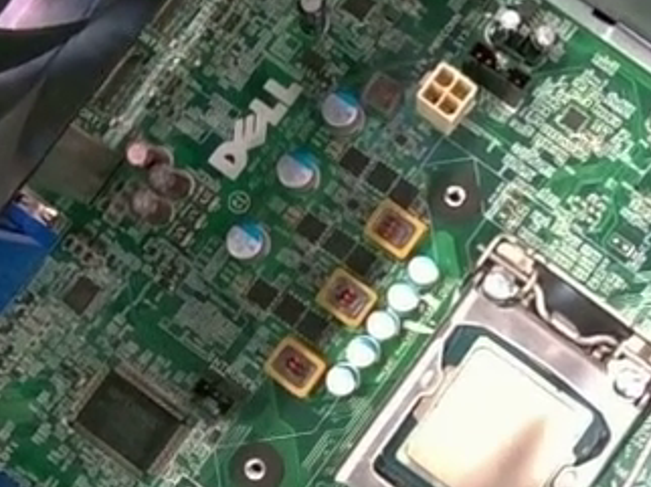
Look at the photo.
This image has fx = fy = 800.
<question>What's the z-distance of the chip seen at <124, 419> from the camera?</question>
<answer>About 7.0 inches</answer>
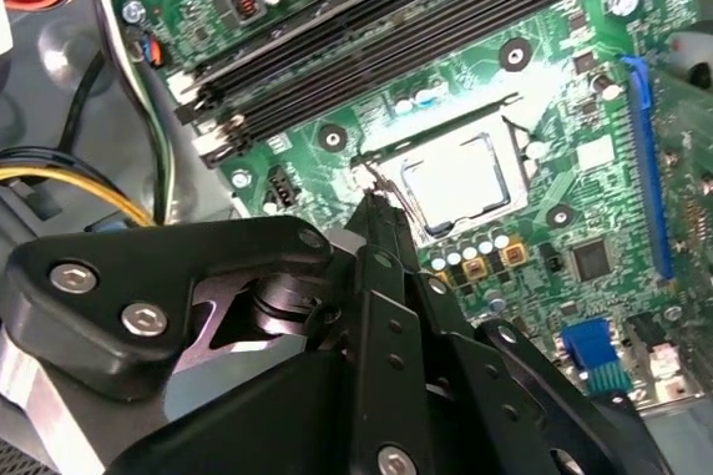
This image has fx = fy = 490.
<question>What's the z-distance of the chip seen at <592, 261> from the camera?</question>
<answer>About 9.1 inches</answer>
